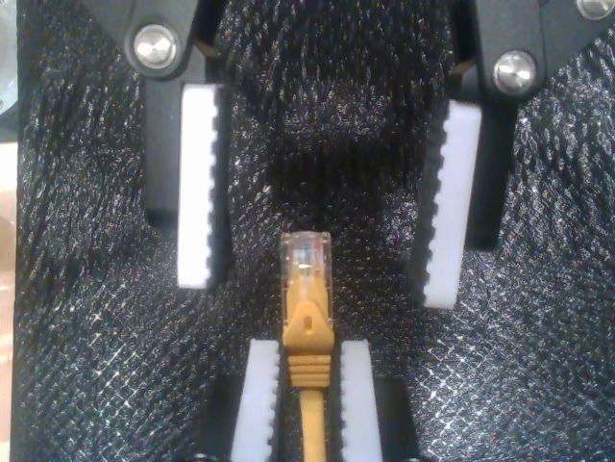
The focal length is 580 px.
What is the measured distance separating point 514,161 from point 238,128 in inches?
6.89

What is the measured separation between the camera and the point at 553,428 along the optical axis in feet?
1.135

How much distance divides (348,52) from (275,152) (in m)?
0.079

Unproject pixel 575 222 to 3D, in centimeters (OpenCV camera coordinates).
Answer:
(15.6, -0.4, 35.3)

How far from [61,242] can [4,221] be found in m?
0.053

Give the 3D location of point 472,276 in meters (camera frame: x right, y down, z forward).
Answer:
(0.096, 0.029, 0.359)

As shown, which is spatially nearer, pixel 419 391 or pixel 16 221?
pixel 419 391

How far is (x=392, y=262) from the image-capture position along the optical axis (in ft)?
1.200

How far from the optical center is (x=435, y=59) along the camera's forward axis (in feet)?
1.205

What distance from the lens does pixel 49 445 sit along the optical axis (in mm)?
389

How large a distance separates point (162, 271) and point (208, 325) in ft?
0.153

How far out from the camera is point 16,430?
394 millimetres

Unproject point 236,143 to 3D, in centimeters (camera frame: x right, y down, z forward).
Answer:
(-5.1, -5.6, 38.2)

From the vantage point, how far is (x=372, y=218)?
1.210ft

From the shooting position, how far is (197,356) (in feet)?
1.240

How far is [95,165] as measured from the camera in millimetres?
397

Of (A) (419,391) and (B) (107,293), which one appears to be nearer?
(A) (419,391)

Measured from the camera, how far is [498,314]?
356 millimetres

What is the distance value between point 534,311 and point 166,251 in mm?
234

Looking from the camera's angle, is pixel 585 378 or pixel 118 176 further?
pixel 118 176

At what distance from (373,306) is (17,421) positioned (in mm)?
250
